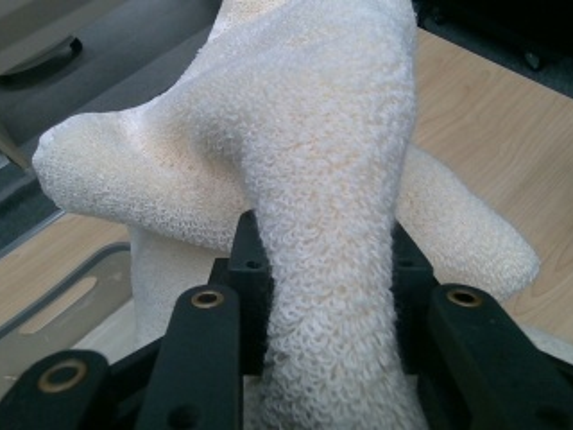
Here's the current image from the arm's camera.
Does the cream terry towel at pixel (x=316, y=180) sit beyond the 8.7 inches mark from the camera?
no
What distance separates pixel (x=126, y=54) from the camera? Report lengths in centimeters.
approx. 166.0 centimeters
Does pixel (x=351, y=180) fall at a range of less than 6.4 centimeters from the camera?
no
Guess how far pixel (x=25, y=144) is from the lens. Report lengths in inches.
approx. 57.2 inches
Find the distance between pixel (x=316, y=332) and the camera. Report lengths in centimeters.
approx. 7.5 centimeters
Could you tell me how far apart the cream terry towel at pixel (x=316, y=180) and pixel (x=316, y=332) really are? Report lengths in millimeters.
approx. 34 millimeters
